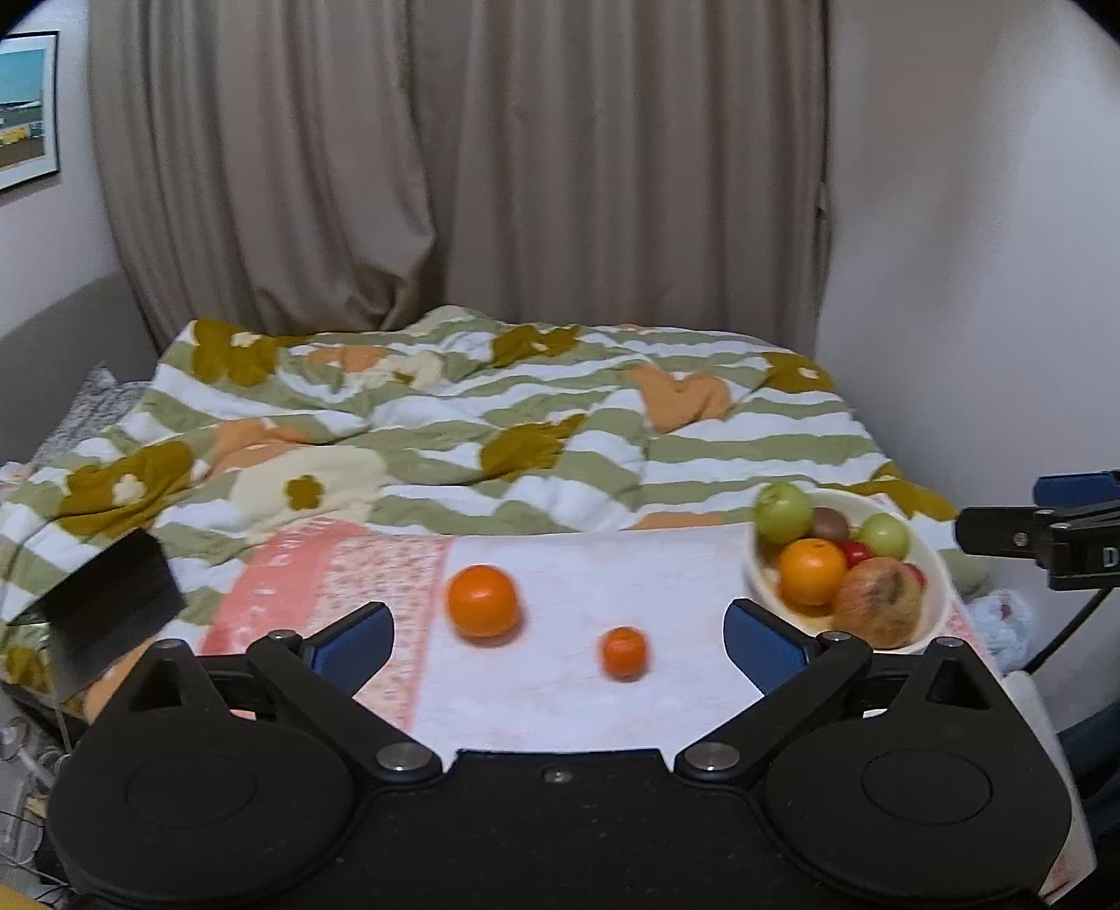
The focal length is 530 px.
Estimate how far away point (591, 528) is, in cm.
73.4
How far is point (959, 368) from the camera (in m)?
0.780
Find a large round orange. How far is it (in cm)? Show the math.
Location: (484, 607)
Edge pixels: (483, 565), (483, 638)
Apparent size = 638 - 565 = 73 px
Physical size ≈ 5.3 cm
Distance = focal length * physical size / apparent size = 530 * 5.3 / 73 = 38.5 cm
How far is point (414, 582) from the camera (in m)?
0.427
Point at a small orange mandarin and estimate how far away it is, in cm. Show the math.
Location: (624, 649)
Edge pixels: (601, 655), (647, 651)
Apparent size = sqrt((647 - 601)^2 + (655 - 651)^2) = 46 px
Physical size ≈ 3.2 cm
Distance = focal length * physical size / apparent size = 530 * 3.2 / 46 = 36.9 cm
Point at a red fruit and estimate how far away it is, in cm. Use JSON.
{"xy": [853, 551], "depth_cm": 38.3}
